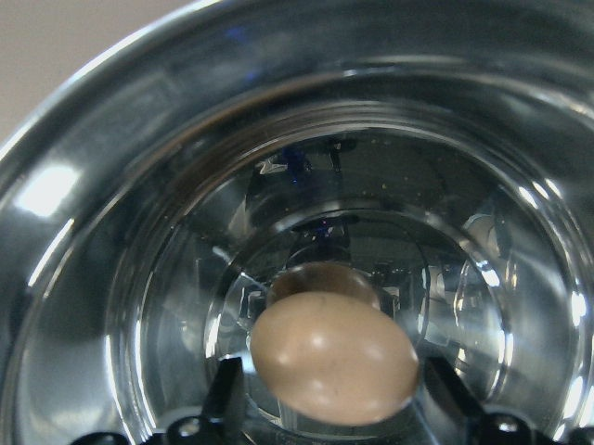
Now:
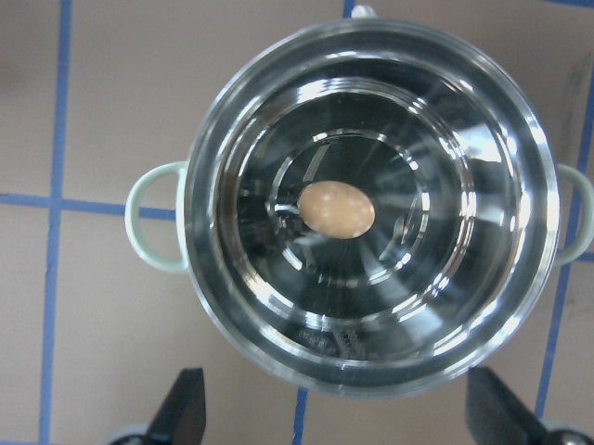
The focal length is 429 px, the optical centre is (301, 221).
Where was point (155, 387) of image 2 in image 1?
out of view
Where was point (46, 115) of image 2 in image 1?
out of view
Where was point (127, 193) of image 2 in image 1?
out of view
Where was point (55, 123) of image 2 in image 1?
out of view
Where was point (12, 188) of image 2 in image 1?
out of view
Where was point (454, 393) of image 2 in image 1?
out of view
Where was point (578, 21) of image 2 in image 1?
out of view
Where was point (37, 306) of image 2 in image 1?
out of view
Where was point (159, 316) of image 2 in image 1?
out of view
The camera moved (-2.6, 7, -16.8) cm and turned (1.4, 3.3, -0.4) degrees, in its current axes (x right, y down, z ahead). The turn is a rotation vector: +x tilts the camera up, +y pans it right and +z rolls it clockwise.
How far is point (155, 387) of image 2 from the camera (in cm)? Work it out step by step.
Same point in image 1: out of view, so can't triangulate
Estimated depth ≈ 40.4 cm
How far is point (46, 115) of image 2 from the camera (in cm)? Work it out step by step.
Same point in image 1: out of view, so can't triangulate
Estimated depth ≈ 37.2 cm
